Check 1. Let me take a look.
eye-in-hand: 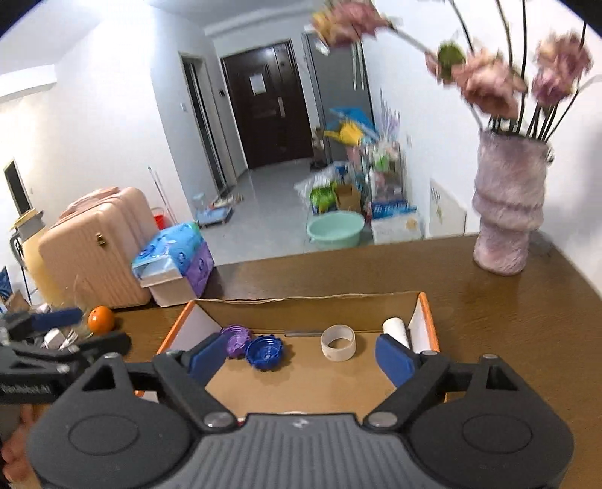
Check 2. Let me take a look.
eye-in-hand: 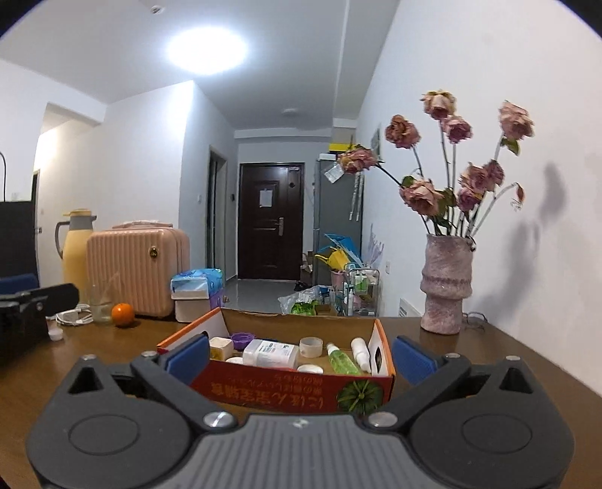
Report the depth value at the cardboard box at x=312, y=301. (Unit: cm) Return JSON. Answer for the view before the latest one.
{"result_cm": 35.9}
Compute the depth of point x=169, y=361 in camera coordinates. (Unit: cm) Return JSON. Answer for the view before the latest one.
{"result_cm": 8.2}
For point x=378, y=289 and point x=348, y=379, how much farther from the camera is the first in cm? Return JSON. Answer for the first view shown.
{"result_cm": 12.6}
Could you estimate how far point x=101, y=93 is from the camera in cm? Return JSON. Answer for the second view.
{"result_cm": 225.4}
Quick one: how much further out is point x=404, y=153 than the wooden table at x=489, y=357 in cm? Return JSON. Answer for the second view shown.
{"result_cm": 107.5}
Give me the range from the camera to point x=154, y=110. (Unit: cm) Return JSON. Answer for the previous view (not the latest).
{"result_cm": 204.9}
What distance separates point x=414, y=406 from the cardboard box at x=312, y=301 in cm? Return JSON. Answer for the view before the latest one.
{"result_cm": 29.9}
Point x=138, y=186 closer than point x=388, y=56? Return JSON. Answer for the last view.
{"result": false}
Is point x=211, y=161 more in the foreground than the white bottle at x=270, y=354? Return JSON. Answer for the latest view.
{"result": false}
